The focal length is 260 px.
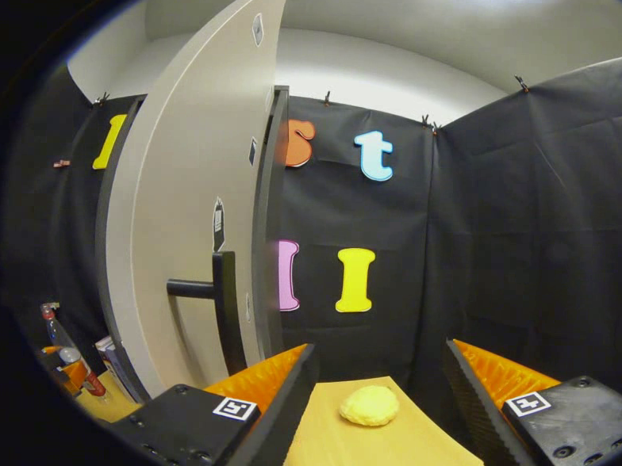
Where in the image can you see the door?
[187, 200]

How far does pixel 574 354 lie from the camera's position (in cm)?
28.6

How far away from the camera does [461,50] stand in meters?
1.044

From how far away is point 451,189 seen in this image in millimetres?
865

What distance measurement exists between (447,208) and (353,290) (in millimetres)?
519

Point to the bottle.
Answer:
[53, 324]

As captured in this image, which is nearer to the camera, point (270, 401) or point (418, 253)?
point (270, 401)

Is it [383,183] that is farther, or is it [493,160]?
[383,183]

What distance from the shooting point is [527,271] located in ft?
1.640

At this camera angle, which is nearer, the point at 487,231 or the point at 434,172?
the point at 487,231

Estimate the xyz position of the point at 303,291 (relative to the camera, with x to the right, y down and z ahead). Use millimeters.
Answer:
(-34, 243, 926)

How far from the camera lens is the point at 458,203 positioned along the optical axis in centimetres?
81.8

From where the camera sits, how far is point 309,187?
37.07 inches

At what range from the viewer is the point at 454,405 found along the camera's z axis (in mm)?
639

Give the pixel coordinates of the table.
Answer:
[361,463]

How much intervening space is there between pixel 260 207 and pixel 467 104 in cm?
152.1

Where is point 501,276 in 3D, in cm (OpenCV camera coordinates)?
(55.4, 15.6, 58.7)

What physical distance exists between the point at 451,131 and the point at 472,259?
63.0cm

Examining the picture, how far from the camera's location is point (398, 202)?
3.215 ft

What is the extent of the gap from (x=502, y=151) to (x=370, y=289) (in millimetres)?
758
